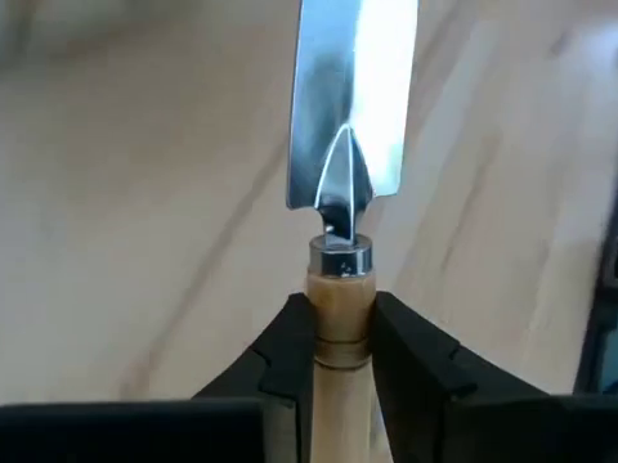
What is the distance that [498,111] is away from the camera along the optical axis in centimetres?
30.1

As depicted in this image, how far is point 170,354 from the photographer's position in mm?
176

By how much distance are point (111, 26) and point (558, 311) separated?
310 mm

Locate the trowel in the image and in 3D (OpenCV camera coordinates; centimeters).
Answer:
[348,116], at (0.8, -2.4, 8.7)

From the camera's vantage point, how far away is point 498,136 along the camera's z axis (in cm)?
29.3

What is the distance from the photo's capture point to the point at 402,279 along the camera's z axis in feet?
0.761

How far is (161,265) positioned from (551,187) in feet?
0.888

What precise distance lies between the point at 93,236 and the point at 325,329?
0.428ft

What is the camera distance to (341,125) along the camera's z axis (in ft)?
0.285

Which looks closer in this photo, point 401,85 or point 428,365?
point 428,365

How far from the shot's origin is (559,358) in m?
0.263

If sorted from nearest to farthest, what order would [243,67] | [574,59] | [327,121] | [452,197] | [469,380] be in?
[469,380] < [327,121] < [243,67] < [452,197] < [574,59]

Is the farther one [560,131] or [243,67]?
[560,131]

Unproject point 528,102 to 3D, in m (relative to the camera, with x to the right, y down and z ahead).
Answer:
(0.165, -0.097, 0.318)

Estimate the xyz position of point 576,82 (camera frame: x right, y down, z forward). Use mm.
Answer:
(222, -124, 351)

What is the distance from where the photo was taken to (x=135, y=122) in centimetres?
19.6

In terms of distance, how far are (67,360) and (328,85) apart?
0.489 ft

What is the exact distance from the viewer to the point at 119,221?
182 millimetres
